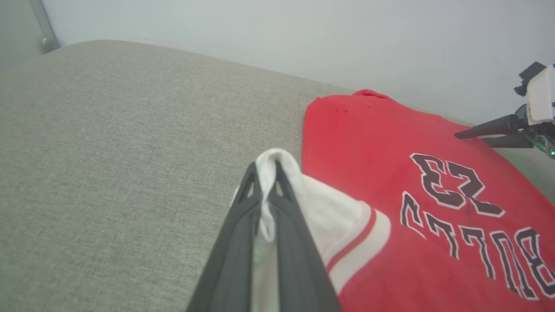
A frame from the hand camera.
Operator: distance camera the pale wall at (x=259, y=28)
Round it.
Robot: 20 inches, roughly.
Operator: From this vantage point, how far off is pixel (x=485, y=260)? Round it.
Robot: About 7 inches from the camera.
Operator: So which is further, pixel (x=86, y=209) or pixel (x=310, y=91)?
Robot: Pixel (x=310, y=91) sits farther back.
